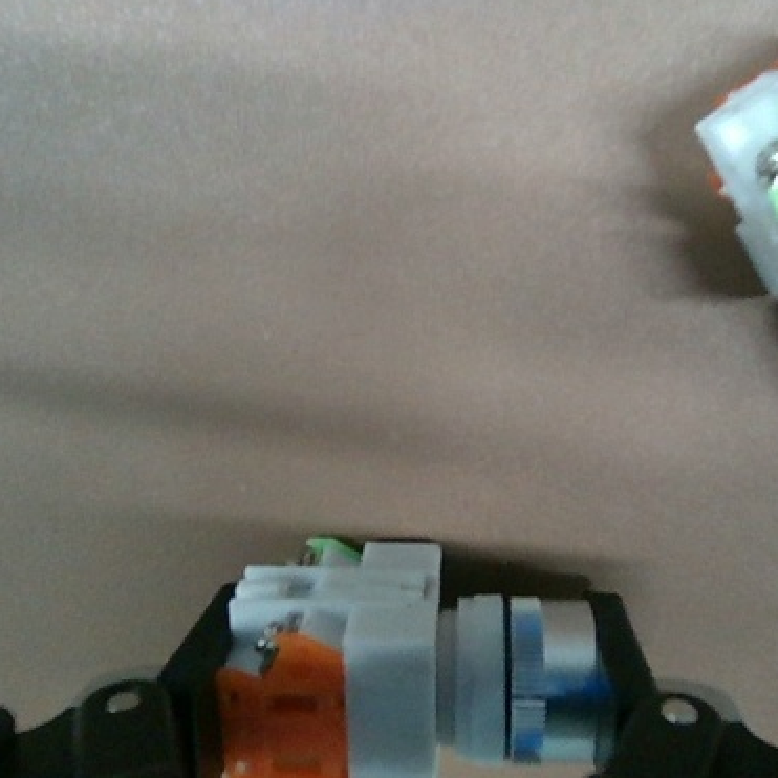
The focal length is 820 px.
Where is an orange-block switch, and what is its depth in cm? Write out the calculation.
Location: (286, 726)
Endpoints: (224, 734), (347, 726)
Span in pixels = √((347 − 224)² + (734 − 726)²) = 123 px
True span ≈ 1.9 cm
Depth = focal length × true span ÷ span in pixels = 820 × 1.9 ÷ 123 = 12.7 cm
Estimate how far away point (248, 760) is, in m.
0.12
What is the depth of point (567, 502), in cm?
14.9
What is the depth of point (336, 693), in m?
0.12
